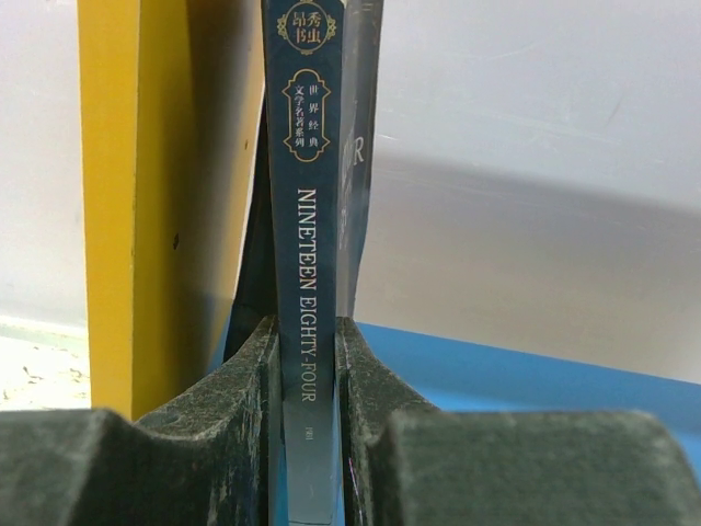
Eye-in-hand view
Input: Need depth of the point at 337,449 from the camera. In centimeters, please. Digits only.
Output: 14.5
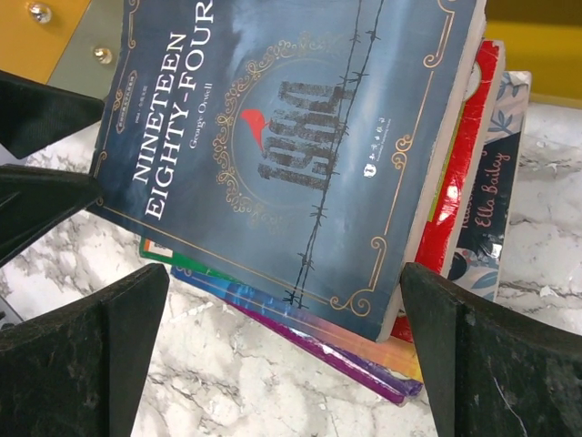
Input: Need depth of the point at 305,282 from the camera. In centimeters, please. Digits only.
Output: 15.8
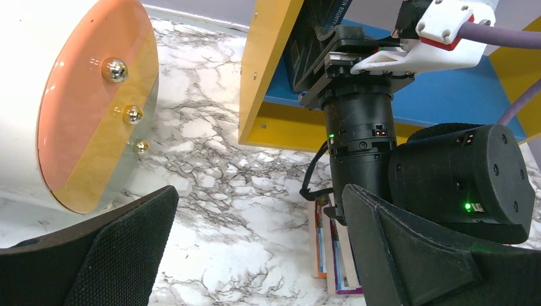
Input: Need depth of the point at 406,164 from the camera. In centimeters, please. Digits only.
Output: 17.8
